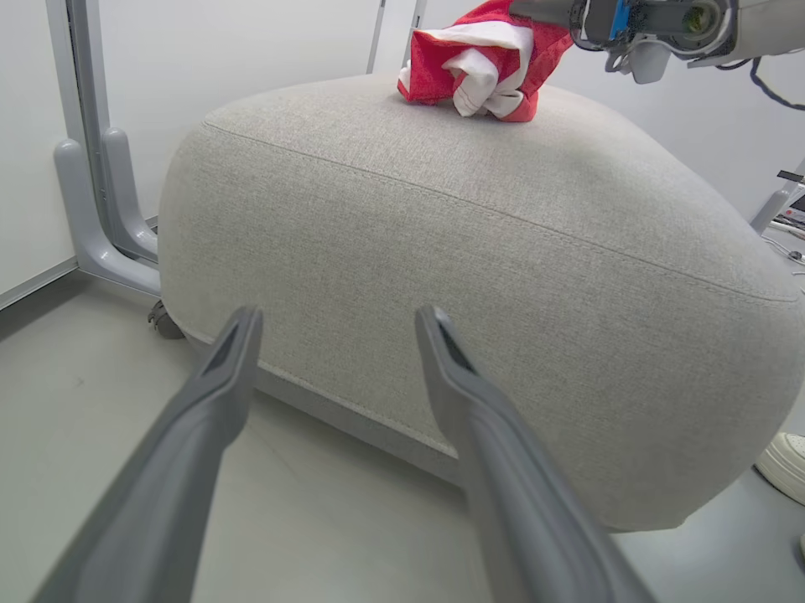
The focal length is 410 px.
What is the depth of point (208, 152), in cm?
36.0
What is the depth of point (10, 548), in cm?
35.3
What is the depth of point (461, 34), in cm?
37.2
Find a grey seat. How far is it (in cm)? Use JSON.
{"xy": [486, 277], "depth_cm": 29.0}
